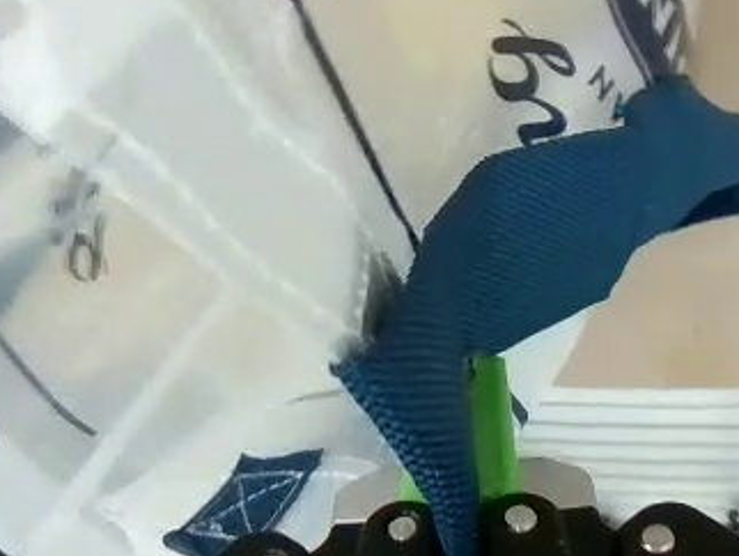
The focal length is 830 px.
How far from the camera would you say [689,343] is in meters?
0.46

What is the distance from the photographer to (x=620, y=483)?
84.3cm

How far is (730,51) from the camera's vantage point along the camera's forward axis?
330 mm

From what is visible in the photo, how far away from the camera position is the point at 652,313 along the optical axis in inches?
17.96

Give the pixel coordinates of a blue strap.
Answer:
[561, 237]

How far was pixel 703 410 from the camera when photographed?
719mm

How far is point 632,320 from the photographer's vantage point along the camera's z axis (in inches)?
18.32

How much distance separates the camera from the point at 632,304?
45.6 cm

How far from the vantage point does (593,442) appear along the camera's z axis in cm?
80.2
